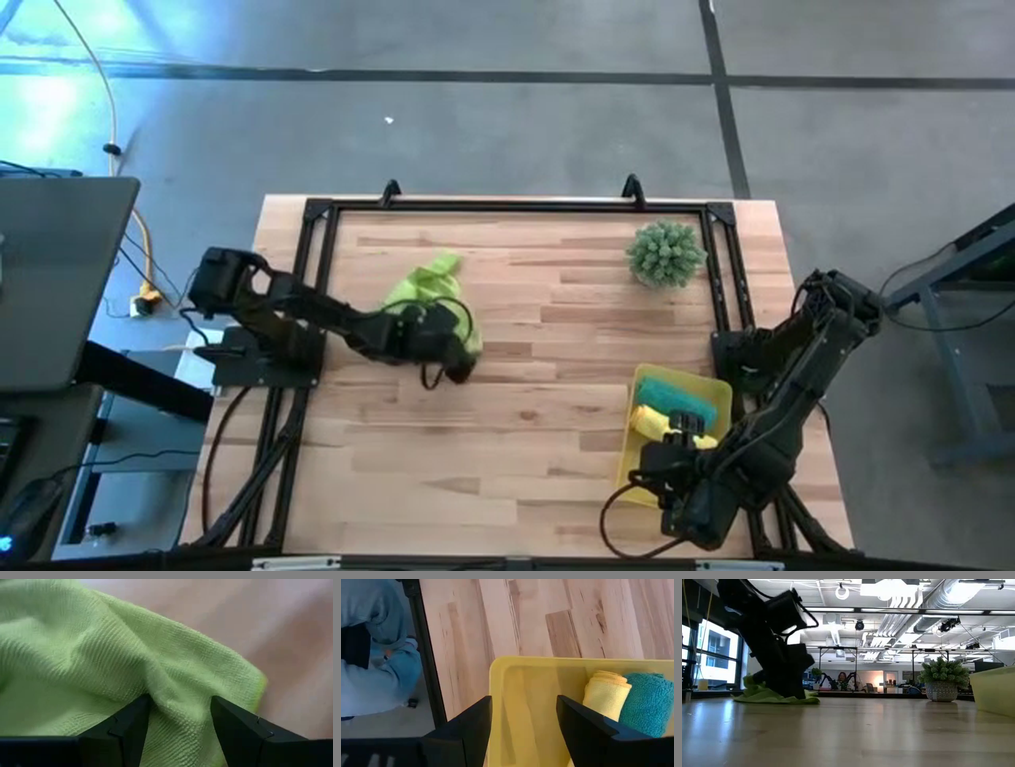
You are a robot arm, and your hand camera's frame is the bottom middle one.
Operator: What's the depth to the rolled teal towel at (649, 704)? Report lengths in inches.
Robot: 8 inches.
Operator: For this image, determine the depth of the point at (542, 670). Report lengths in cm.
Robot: 24 centimeters.
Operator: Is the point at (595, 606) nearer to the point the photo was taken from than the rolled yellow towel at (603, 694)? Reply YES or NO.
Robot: NO.
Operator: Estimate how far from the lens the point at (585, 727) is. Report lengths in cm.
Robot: 7 centimeters.
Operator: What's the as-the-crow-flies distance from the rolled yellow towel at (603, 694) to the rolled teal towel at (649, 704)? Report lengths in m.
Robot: 0.06 meters.
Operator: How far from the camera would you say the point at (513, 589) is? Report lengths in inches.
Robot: 10 inches.
